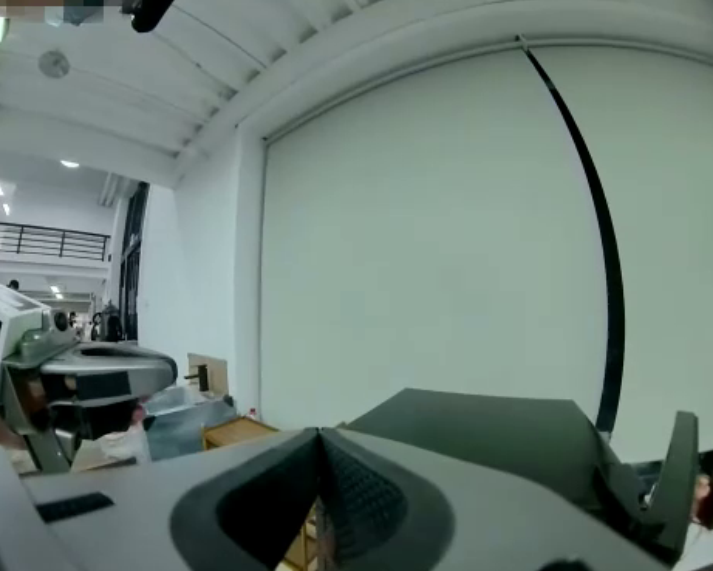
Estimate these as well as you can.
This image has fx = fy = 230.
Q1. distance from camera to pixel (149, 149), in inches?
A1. 67.0 inches

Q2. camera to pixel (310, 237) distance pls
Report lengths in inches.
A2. 51.8 inches

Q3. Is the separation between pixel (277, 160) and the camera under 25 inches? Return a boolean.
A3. false

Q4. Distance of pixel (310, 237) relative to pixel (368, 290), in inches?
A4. 18.9 inches

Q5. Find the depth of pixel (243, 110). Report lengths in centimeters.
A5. 146.3 centimeters

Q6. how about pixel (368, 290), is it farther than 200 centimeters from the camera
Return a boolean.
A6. false

